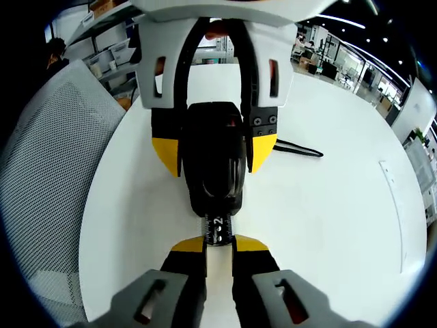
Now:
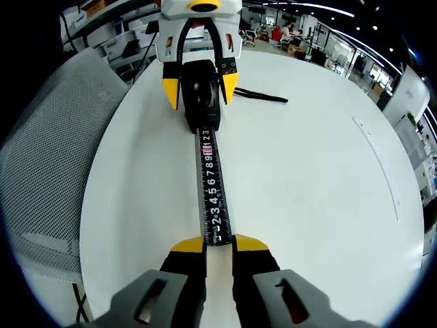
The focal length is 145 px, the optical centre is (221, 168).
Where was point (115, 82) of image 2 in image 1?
[108, 103]
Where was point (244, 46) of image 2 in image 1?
hidden
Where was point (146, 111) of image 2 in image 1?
[140, 160]
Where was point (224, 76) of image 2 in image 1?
[255, 138]
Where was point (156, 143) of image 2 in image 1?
[153, 223]
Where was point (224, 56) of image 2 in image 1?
[260, 103]
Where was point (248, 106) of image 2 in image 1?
[277, 166]
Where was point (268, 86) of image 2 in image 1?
[298, 126]
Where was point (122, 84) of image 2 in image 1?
[116, 106]
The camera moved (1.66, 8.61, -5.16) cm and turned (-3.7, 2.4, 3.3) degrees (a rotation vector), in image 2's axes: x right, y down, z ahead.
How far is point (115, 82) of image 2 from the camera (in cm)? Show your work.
Same point in image 1: (108, 103)
Lens distortion: too large to triangulate
Estimated depth ~ 24.2 cm
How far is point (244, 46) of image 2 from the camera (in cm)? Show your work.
Same point in image 1: hidden, so can't triangulate
Estimated depth ~ 269.7 cm
